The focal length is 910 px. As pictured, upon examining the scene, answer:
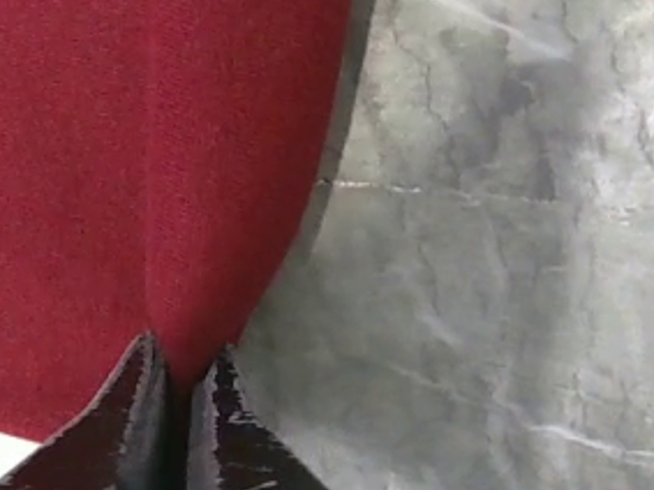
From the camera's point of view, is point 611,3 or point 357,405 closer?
point 611,3

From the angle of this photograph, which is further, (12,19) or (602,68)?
(12,19)

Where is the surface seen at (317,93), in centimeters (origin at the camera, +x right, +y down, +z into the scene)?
(-0.2, -2.3, 13.7)

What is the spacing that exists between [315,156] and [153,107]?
2.7 cm

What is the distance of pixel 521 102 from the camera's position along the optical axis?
13.1 centimetres

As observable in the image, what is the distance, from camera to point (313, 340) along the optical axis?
14.8cm

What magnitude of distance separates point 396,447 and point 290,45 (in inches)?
2.57

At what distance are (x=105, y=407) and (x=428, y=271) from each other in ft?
0.181

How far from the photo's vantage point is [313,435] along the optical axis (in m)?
0.152

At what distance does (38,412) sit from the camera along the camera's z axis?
16.4cm

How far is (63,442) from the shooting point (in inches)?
3.78

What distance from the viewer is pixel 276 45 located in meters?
0.134

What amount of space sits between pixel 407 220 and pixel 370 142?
1.3 cm

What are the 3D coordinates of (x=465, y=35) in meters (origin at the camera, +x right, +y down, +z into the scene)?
(0.019, -0.030, 0.131)

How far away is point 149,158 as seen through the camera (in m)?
0.146

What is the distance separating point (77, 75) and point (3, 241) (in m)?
0.034

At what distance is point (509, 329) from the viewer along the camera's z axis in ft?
0.450

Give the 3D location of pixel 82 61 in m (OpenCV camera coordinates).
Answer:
(-0.041, -0.030, 0.147)

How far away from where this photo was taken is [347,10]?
134 millimetres

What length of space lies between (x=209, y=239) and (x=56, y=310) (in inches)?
1.38
